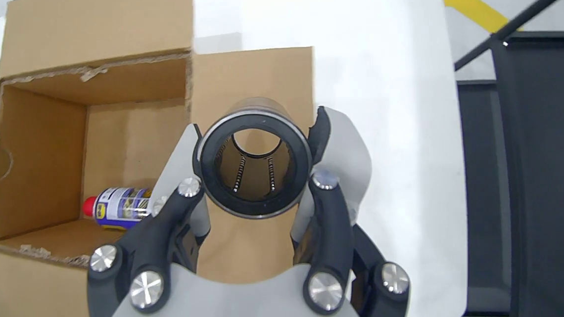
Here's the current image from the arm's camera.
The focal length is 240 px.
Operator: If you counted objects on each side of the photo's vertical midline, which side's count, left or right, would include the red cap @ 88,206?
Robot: left
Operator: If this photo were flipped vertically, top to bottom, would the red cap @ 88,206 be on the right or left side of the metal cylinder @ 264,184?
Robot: left
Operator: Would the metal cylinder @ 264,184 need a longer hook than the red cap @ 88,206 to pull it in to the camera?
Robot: no
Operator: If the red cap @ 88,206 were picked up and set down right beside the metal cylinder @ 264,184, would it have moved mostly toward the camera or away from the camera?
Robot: toward the camera
